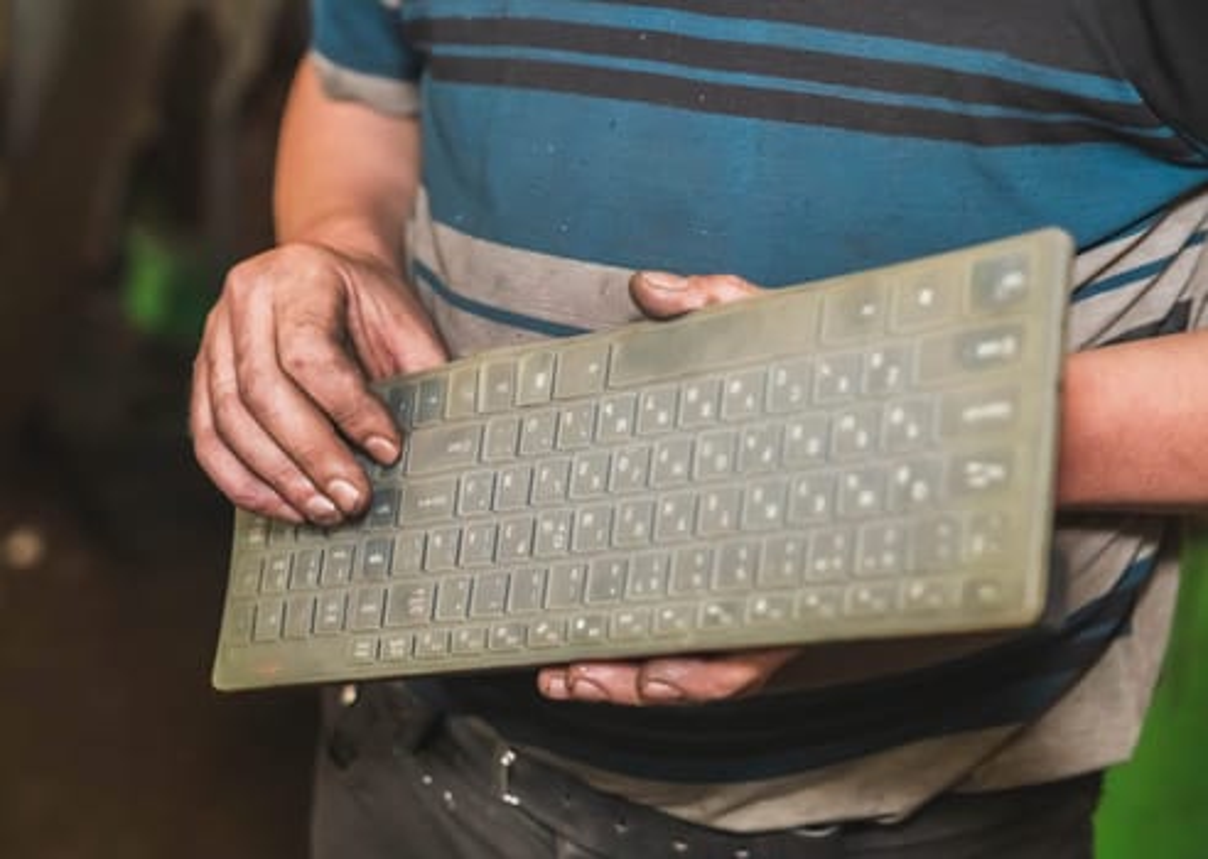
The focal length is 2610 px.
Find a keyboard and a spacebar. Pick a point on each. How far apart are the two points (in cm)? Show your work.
Keyboard: at (693, 487), depth ≈ 102.5 cm
Spacebar: at (715, 339), depth ≈ 102.9 cm
Offset across the image ≈ 5.9 cm
Depth offset = 102.9 − 102.5 = 0.4 cm
Total distance = √(offset across the image² + depth offset²) = √(5.9² + 0.4²) = 5.9 cm
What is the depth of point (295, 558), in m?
1.192
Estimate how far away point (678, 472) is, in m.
1.029
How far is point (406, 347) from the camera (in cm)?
121.3
